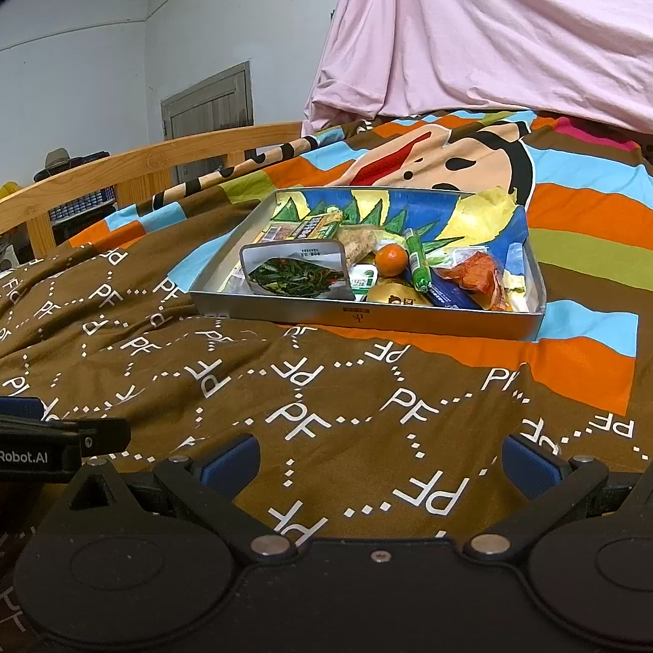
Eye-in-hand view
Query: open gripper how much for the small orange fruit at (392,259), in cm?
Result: I'd estimate 3.3 cm.
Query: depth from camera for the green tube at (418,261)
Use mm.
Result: 365 mm or so.
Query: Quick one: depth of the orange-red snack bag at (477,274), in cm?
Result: Roughly 35.7 cm from the viewpoint.
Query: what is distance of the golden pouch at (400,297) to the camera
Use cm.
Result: I'd estimate 35.4 cm.
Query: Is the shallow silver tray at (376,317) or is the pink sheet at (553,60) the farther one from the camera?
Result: I think the pink sheet.
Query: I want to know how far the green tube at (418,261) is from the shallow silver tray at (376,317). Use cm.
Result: About 7.8 cm.
